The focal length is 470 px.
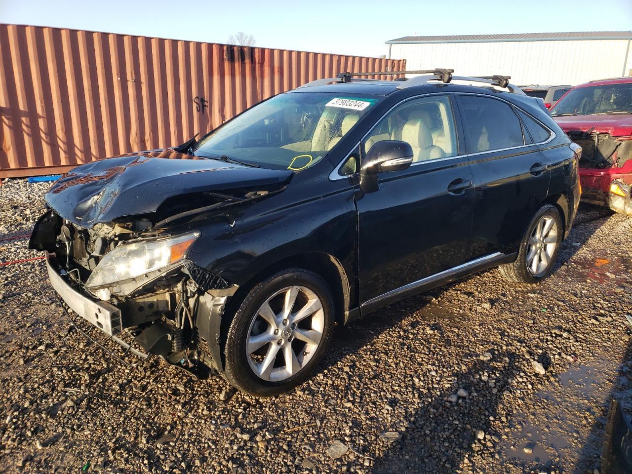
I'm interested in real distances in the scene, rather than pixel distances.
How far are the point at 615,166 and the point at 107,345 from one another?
275 inches

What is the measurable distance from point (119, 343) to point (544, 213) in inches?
150

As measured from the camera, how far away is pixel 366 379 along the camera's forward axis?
9.90ft

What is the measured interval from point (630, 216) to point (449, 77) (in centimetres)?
509

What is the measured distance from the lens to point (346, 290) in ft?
9.87

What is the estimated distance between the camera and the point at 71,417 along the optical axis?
2.60m

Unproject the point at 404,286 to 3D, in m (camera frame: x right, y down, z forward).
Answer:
(0.64, 0.36, 3.39)

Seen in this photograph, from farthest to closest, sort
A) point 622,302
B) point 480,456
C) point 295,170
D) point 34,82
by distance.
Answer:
point 34,82, point 622,302, point 295,170, point 480,456

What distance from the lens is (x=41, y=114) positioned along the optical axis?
8.40 metres

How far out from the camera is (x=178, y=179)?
2547 millimetres

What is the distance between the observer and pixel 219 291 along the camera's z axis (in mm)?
2441

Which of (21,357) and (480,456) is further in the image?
(21,357)

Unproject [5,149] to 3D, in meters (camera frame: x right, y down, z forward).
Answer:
(-5.43, -1.52, 8.16)

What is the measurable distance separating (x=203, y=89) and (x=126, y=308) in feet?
28.9

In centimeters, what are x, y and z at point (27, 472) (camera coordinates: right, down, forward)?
(-139, 113, 225)

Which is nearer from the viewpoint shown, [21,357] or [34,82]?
[21,357]

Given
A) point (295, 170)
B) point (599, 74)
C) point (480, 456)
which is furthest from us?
point (599, 74)

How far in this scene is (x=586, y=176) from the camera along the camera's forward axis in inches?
273

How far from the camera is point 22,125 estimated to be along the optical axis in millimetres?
8258

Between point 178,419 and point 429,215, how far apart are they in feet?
6.90

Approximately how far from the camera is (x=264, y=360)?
2717mm

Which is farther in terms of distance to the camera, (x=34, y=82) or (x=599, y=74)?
(x=599, y=74)

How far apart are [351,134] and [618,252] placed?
14.3 ft
